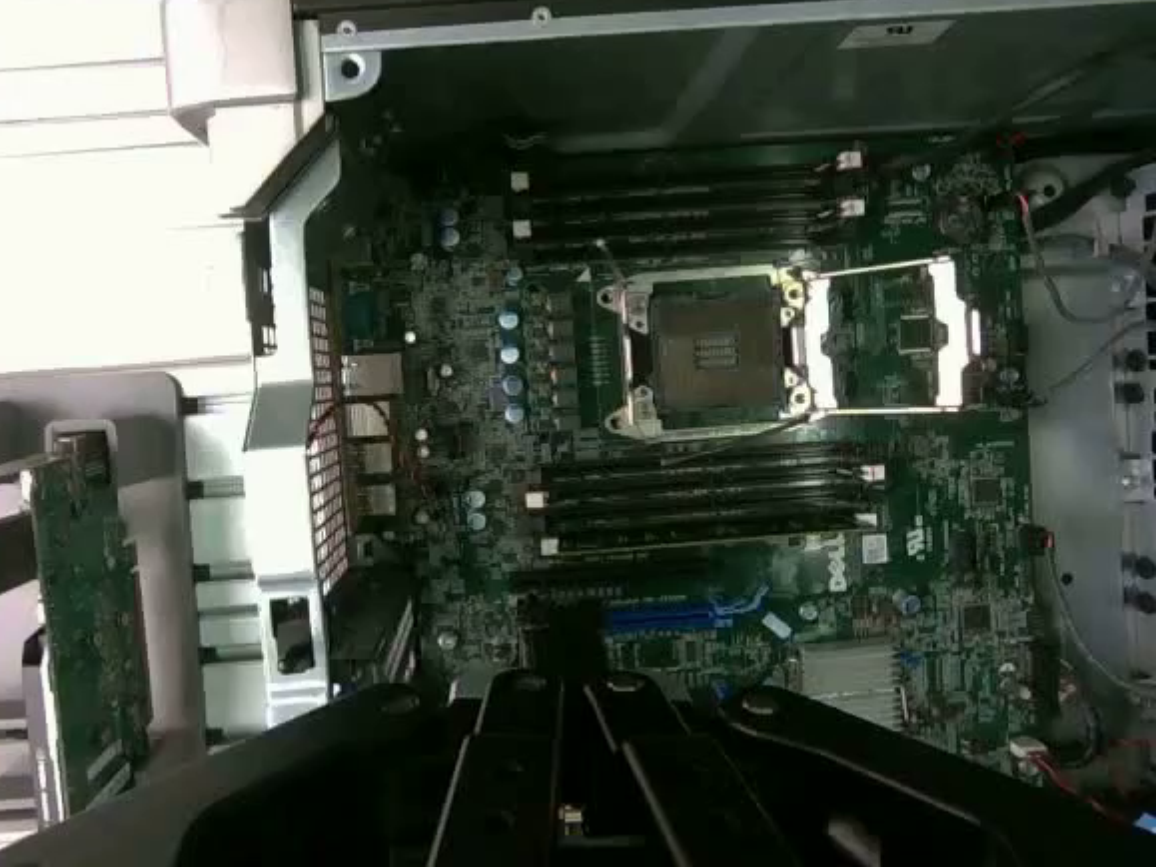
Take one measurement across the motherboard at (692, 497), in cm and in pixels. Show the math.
Physical span ≈ 24.3 cm
Edges: (683, 152), (698, 693)
Span in pixels = √((698 − 683)² + (693 − 152)²) = 541 px
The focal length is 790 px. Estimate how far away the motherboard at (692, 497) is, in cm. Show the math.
Distance from the camera = focal length × physical span ÷ span in pixels = 790 × 24.3 ÷ 541 = 35.5 cm
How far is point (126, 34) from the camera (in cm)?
36.1
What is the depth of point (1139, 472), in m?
0.37
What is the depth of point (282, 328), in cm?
21.5
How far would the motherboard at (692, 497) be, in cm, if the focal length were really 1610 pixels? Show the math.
Distance from the camera = focal length × physical span ÷ span in pixels = 1610 × 24.3 ÷ 541 = 72.3 cm
